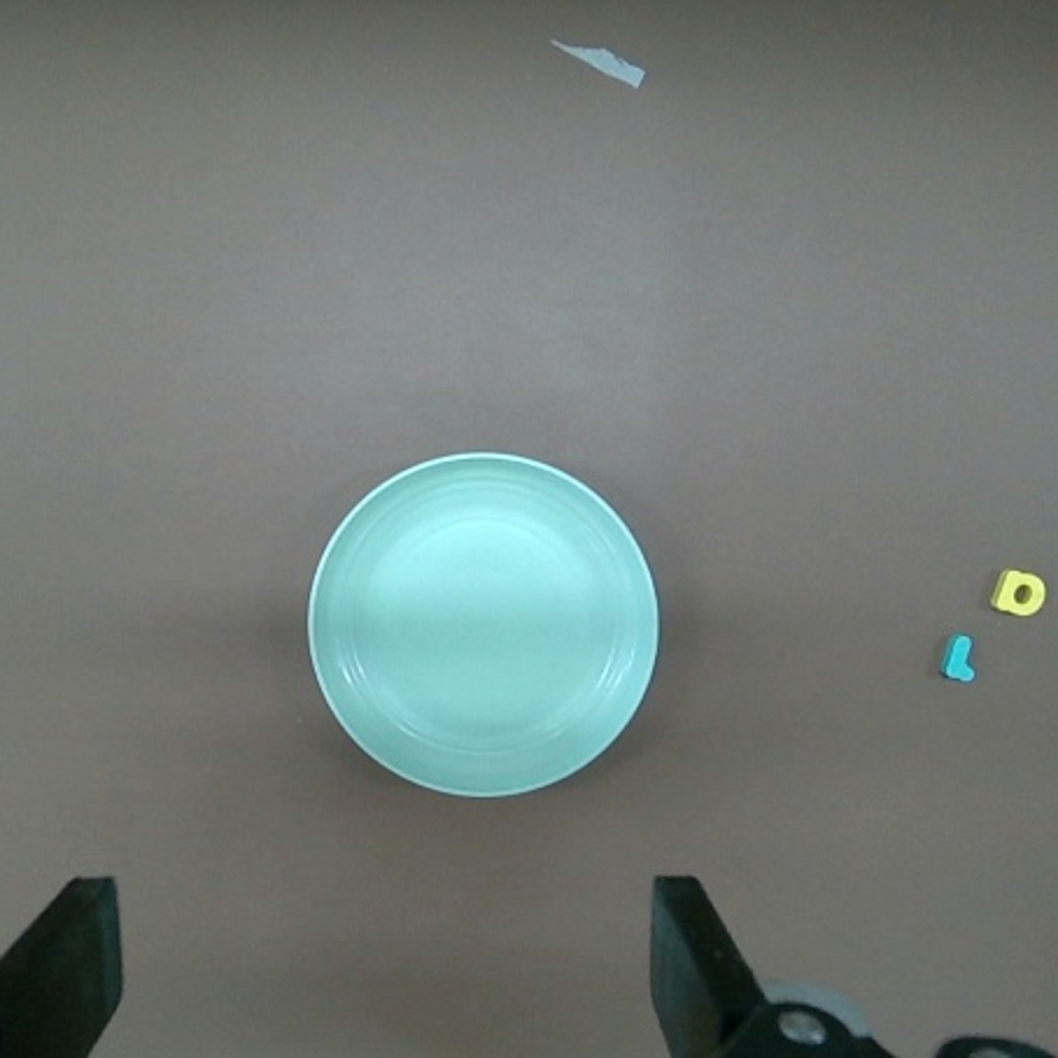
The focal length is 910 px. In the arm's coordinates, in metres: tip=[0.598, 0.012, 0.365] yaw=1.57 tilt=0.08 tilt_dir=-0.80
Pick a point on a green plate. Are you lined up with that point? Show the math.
Green plate: pixel (481, 602)
Spot straight below the gripper: (462, 573)
Gap right in the picture ~ 0.010 m
Gap up in the picture ~ -0.017 m
Picture right, in the arm's axes = (cos(yaw), sin(yaw)) = (cos(1.57), sin(1.57)) = (0.001, 1.000)
Picture up, in the arm's axes = (-sin(yaw), cos(yaw)) = (-1.000, 0.001)
Move = gap right * picture right + gap up * picture up = 0.010 * (0.001, 1.000) + (-0.017) * (-1.000, 0.001) = (0.017, 0.010) m
Goal = tip + move = (0.598, 0.012) + (0.017, 0.010) = (0.615, 0.022) m
Length of the move = sqrt(0.017**2 + 0.010**2) = 0.01972 m
Lined up (within 0.02 m)? 0.01972 < 0.02, so yes
